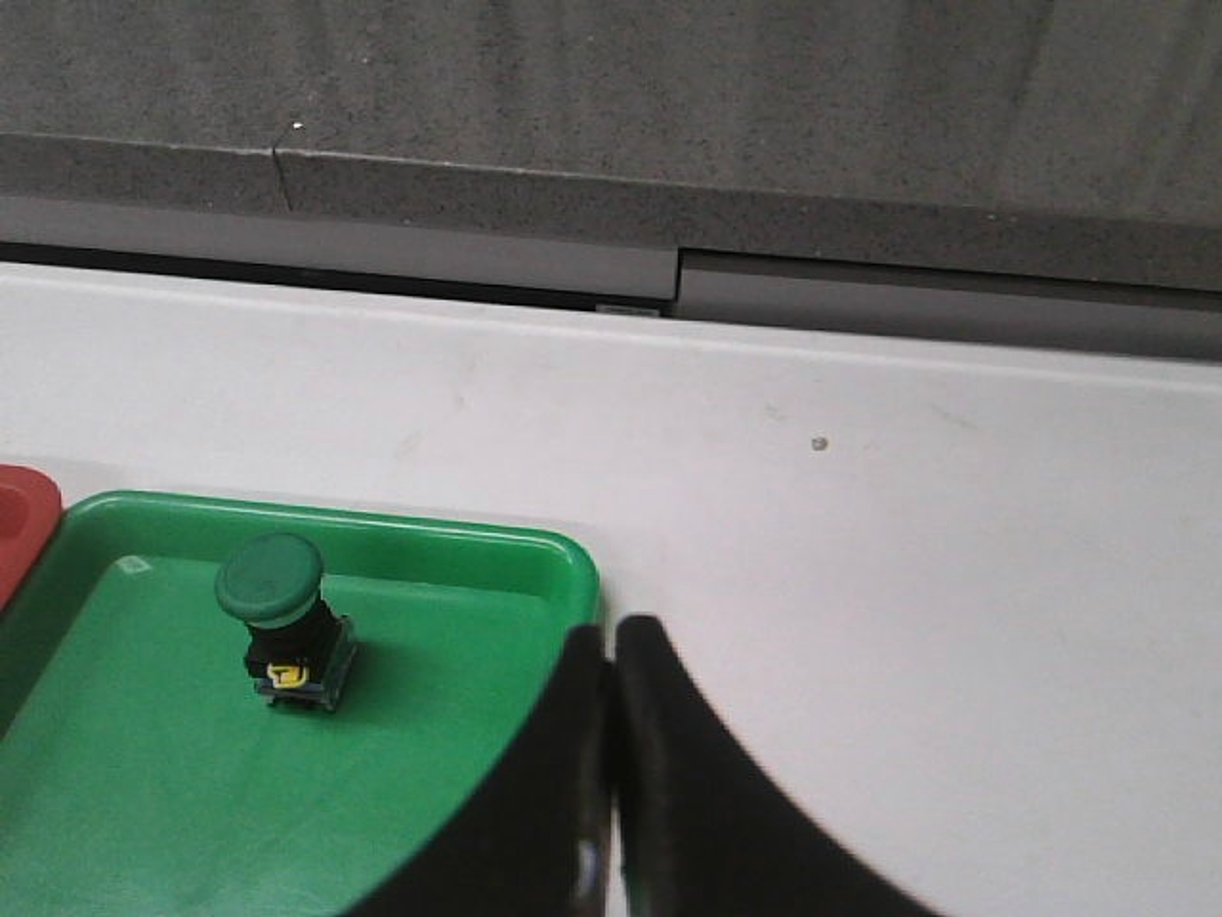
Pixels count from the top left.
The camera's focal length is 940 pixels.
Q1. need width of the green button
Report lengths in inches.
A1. 1.5 inches

